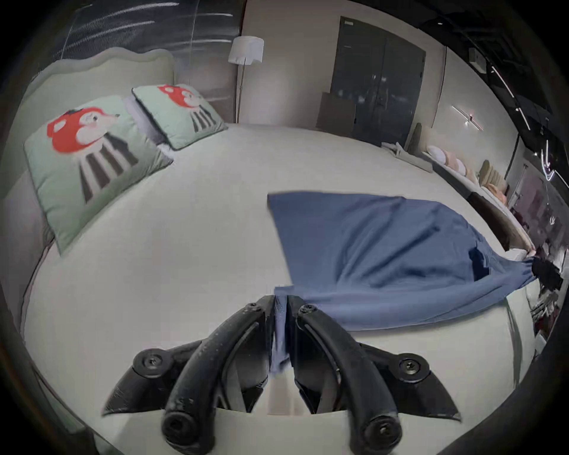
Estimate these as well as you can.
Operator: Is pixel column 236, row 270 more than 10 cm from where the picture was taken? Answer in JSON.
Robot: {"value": true}
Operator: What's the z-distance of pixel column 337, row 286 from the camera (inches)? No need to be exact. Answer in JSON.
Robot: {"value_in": 7}
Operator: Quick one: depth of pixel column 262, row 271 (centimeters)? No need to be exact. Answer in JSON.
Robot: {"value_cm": 20}
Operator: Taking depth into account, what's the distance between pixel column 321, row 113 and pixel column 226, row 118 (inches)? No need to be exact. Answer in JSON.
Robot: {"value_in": 49}
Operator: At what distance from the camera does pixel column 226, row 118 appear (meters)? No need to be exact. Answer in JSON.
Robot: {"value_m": 1.84}
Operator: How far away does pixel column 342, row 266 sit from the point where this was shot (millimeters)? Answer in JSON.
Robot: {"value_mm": 195}
